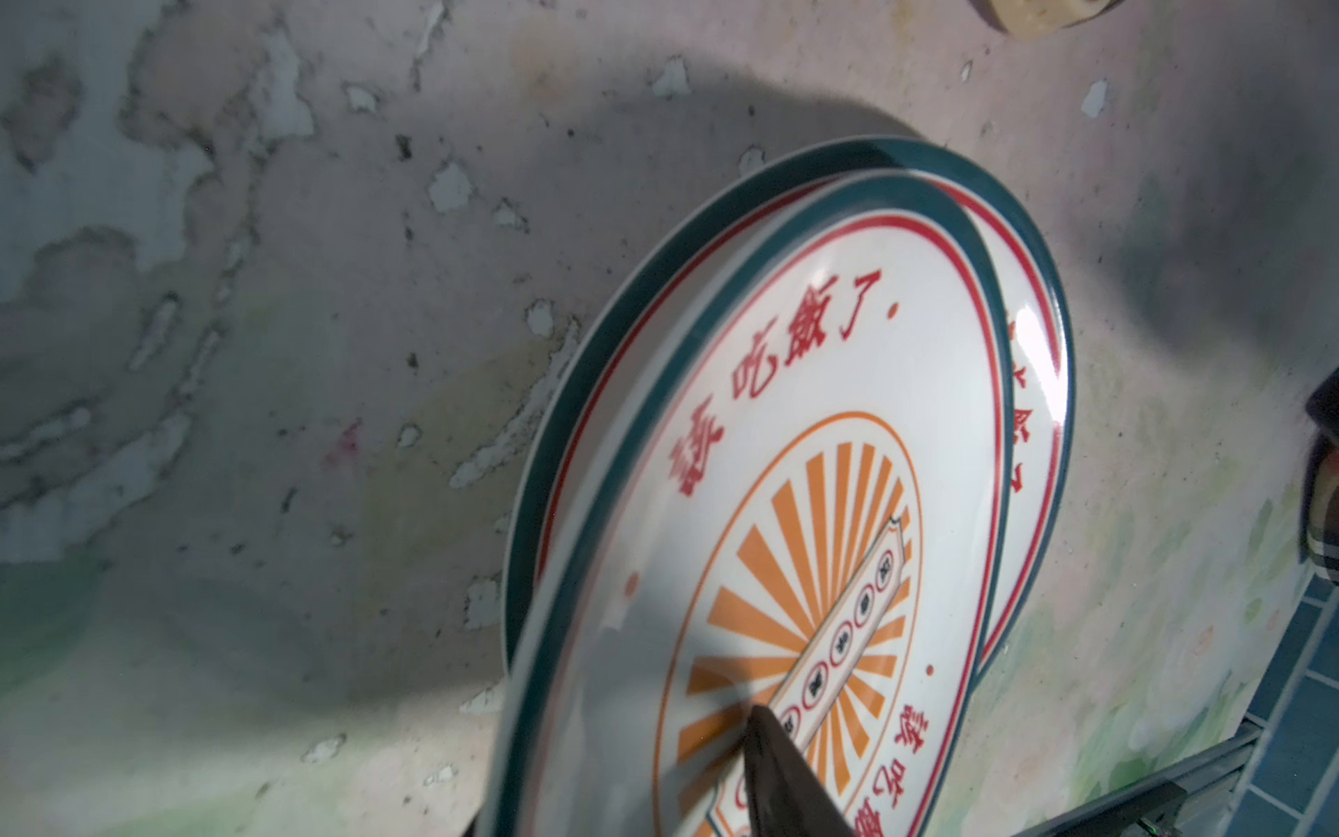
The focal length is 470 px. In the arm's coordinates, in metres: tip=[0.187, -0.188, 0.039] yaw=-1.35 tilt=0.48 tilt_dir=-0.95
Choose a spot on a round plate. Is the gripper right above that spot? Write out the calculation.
Round plate: pixel (792, 507)
Where the gripper would land: (655, 713)
Offset right in the picture: about 0.032 m
Offset up in the picture: about 0.036 m
Picture right, in the arm's axes = (cos(yaw), sin(yaw)) = (cos(-1.35), sin(-1.35)) = (0.219, -0.976)
Picture up, in the arm's axes = (-sin(yaw), cos(yaw)) = (0.976, 0.219)
Move = offset right * picture right + offset up * picture up = 0.032 * (0.219, -0.976) + 0.036 * (0.976, 0.219) = (0.042, -0.023) m
New position = tip + move = (0.187, -0.188) + (0.042, -0.023) = (0.229, -0.211) m
Distance to move = sqrt(0.042^2 + (-0.023)^2) = 0.048 m
Lined up (within 0.02 m)? 0.048 >= 0.02, so no
